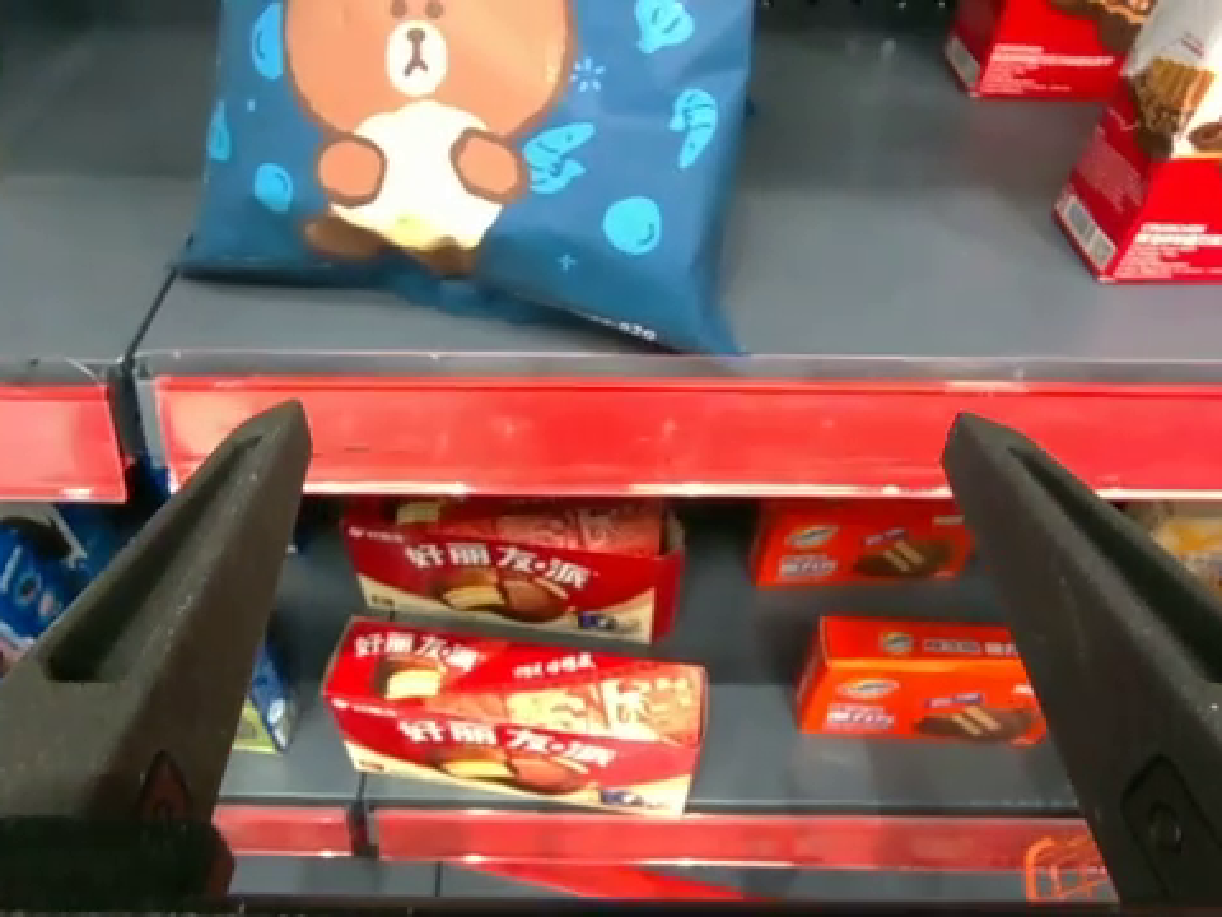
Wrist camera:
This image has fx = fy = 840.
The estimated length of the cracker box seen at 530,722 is 22.6 cm.
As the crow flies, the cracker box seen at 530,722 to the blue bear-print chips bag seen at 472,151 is 35.7 cm.
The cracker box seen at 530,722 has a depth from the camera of 49.0 cm.
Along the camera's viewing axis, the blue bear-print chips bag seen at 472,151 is 22.3 cm out.
